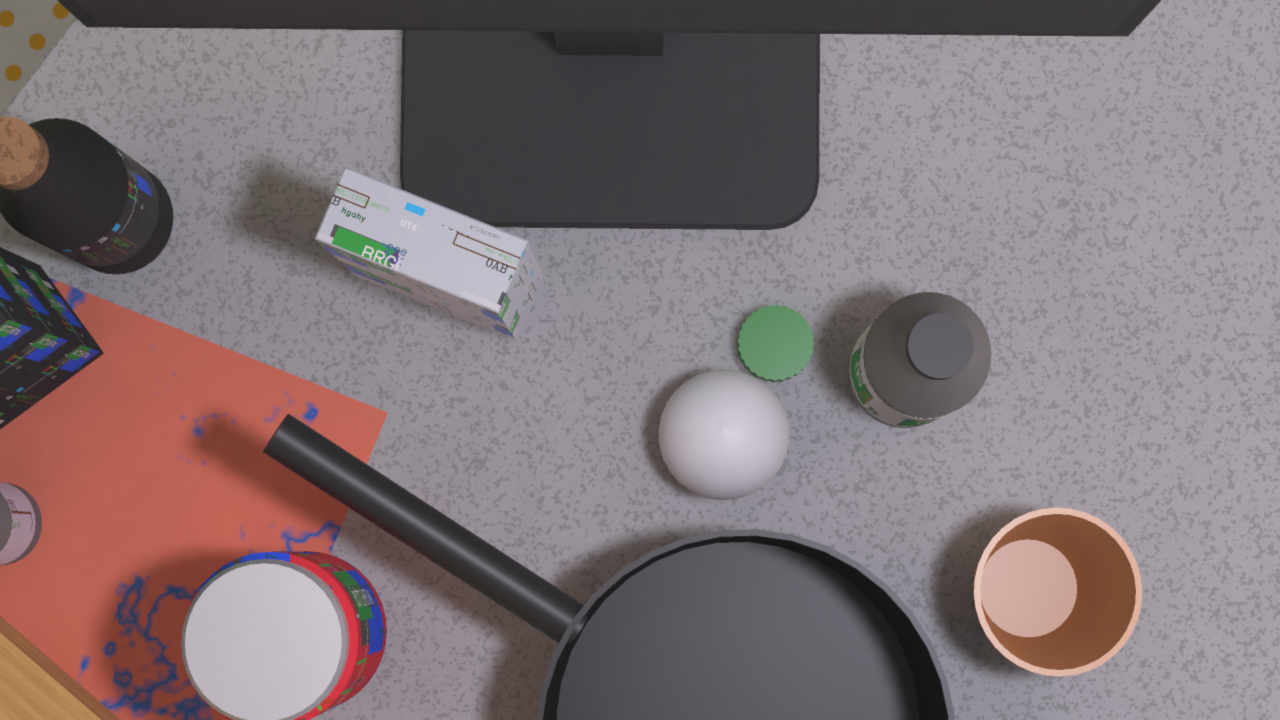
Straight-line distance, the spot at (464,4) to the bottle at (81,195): 0.2 metres.
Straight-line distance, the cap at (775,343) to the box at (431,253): 0.2 metres.
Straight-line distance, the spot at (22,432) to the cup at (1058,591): 0.5 metres.
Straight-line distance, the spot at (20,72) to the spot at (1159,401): 1.0 metres.
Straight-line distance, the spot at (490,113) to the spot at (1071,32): 0.3 metres.
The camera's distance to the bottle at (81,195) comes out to 1.2 metres.
